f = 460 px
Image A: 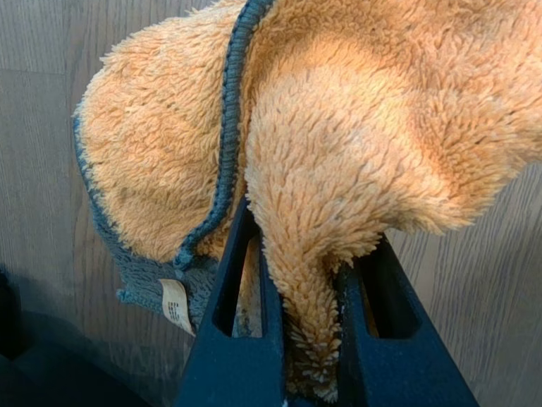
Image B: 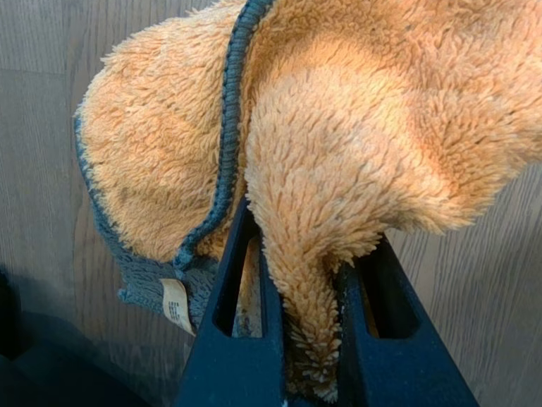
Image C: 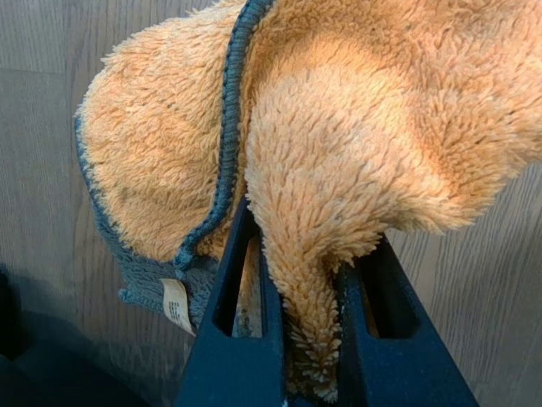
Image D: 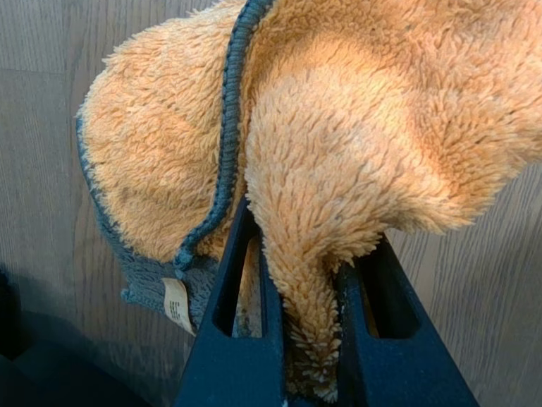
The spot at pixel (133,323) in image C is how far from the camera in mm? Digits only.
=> 519
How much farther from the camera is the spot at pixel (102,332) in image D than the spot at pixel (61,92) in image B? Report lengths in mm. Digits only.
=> 73
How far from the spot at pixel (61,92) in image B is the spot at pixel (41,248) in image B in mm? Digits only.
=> 175
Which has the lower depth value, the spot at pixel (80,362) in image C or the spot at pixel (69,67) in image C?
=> spot at pixel (69,67) in image C
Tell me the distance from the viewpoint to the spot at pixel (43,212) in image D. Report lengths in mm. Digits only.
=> 488
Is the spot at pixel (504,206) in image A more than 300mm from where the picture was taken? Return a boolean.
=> true
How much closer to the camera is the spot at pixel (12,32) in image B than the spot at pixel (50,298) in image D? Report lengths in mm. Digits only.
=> 78
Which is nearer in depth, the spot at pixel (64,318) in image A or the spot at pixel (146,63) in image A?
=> spot at pixel (146,63) in image A
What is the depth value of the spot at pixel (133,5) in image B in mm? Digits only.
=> 423
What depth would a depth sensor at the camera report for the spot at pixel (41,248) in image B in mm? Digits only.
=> 500
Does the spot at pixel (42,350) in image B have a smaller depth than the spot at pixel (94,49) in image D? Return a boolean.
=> false
